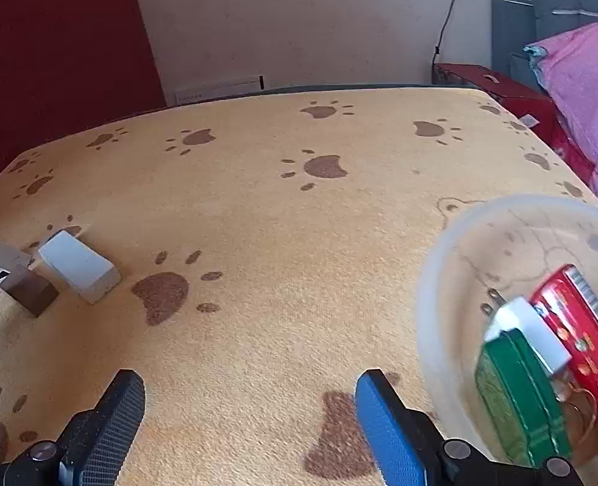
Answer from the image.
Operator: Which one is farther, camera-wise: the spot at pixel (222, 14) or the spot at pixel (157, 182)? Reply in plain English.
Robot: The spot at pixel (222, 14) is more distant.
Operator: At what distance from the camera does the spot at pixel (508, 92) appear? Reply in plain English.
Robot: That's 44.2 in.
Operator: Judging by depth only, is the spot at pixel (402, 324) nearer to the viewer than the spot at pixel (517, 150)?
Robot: yes
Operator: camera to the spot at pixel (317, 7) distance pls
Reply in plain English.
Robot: Estimated at 53.7 in.
